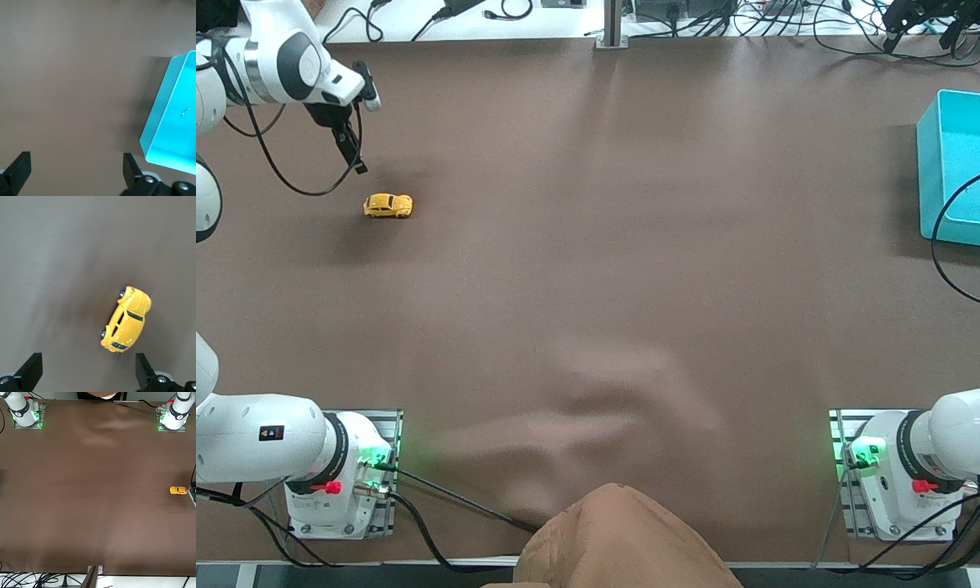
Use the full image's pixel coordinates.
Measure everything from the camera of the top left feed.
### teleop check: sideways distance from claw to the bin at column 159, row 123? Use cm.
21.0 centimeters to the right

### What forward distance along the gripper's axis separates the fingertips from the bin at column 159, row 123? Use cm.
26.9 centimeters

